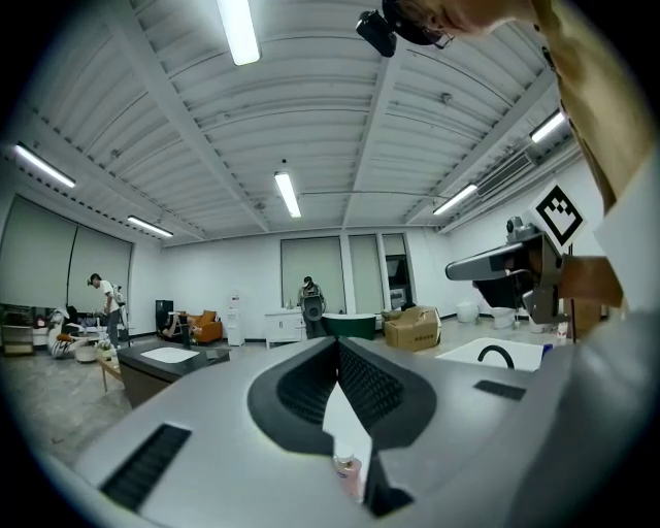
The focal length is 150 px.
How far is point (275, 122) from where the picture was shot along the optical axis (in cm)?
124.7

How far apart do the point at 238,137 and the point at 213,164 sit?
1.507 feet

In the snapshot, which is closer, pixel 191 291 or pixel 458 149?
pixel 458 149

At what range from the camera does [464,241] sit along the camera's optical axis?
345.8cm

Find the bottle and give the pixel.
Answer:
(349,477)

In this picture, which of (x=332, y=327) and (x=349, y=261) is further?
(x=349, y=261)

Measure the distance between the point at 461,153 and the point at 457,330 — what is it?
3.252 meters

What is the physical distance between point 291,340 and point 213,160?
328.3 centimetres

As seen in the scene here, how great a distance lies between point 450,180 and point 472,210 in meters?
1.253

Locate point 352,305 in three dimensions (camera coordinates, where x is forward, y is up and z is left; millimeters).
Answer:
(3593, -1079, -447)

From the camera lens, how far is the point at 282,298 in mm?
3557

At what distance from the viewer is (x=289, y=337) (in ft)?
9.517

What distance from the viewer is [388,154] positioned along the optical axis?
1837 mm

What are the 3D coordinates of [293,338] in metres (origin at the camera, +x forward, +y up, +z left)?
(2.900, -1.594, 0.816)

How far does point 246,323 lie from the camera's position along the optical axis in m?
3.289

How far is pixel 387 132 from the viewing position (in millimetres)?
1492

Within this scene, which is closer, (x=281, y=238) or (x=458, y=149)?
(x=458, y=149)

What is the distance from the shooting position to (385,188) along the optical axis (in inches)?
103.52
